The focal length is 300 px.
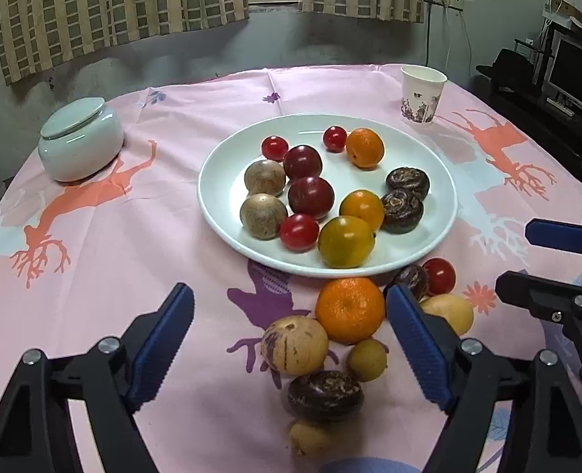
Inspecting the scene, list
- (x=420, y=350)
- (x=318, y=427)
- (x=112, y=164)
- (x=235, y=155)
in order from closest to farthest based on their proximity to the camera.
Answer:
1. (x=420, y=350)
2. (x=318, y=427)
3. (x=235, y=155)
4. (x=112, y=164)

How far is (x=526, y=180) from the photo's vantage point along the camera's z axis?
305 millimetres

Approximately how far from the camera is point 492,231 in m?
0.26

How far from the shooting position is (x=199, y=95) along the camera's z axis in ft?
1.56

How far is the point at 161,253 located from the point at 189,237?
3.1 centimetres

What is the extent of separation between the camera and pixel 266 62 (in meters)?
0.91

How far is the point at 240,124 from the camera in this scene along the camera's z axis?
0.40 m

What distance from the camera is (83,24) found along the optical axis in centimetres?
59.1

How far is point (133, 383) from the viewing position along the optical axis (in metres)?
0.07

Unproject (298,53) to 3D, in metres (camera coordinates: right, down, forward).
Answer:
(0.027, -0.648, 0.913)

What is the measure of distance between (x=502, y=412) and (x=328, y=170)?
0.968 ft

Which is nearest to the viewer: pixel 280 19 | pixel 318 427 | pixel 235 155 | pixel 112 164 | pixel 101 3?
pixel 318 427

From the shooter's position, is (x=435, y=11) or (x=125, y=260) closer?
(x=125, y=260)

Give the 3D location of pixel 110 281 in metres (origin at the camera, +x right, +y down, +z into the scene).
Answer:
(-0.160, 0.044, 0.228)

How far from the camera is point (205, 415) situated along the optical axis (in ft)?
0.54

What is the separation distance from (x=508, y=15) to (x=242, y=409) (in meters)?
1.71

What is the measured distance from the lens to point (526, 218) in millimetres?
265

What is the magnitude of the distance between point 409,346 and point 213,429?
0.461ft

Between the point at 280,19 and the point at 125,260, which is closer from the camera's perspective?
the point at 125,260

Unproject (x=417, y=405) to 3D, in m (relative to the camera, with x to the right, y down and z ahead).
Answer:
(0.085, 0.116, 0.164)

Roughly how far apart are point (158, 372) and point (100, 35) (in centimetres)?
105.6

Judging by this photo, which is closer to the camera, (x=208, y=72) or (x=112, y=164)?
(x=112, y=164)

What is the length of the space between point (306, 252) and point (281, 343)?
91 mm
